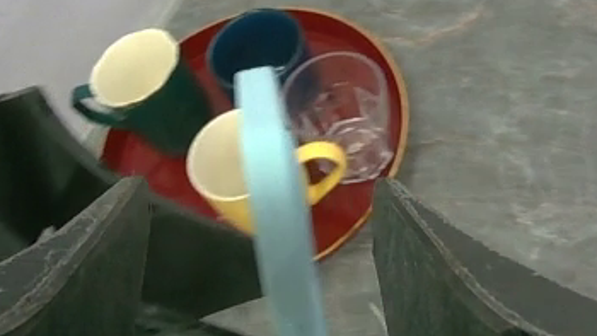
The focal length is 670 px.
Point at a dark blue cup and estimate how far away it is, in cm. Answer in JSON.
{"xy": [256, 41], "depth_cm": 61.5}
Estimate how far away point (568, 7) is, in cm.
61.3
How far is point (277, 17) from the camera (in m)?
0.597
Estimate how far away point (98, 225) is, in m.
0.113
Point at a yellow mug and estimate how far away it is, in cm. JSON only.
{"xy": [222, 174], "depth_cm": 50.1}
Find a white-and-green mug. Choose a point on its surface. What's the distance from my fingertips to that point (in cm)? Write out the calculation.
Where the fingertips would meet: pixel (259, 195), depth ≈ 14.9 cm
White-and-green mug: pixel (137, 75), depth ≈ 57.8 cm
Ahead = object depth - fingertip depth = 57.8 - 14.9 = 42.9 cm
Right of the fingertips ≈ -11.1 cm
Down from the fingertips ≈ -4.3 cm
Distance = √(ahead² + right² + down²) = √(42.9² + (-11.1)² + (-4.3)²) = 44.5 cm
